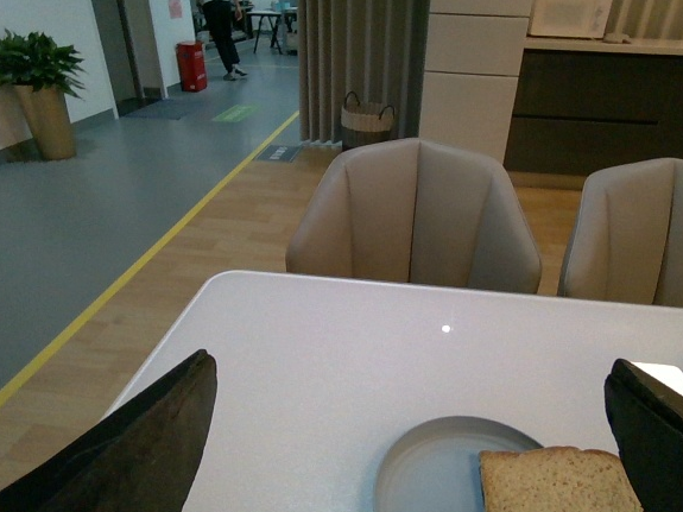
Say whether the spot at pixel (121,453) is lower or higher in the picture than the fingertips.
Lower.
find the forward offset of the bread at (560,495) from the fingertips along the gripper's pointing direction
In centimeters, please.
19.2 centimeters.
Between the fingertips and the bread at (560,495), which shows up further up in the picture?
The fingertips.
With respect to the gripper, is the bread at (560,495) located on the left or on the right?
Right.
